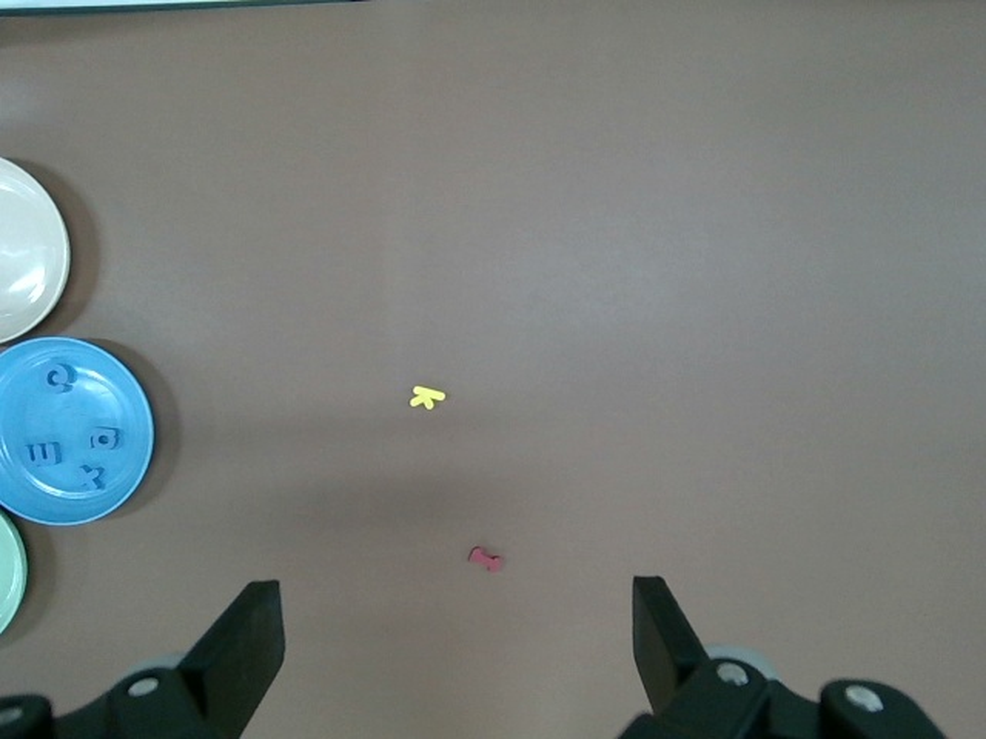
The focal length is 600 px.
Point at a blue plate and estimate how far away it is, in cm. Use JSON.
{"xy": [77, 424], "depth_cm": 63.7}
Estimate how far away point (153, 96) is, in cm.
61.8
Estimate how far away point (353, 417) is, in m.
0.64
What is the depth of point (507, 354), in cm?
62.8
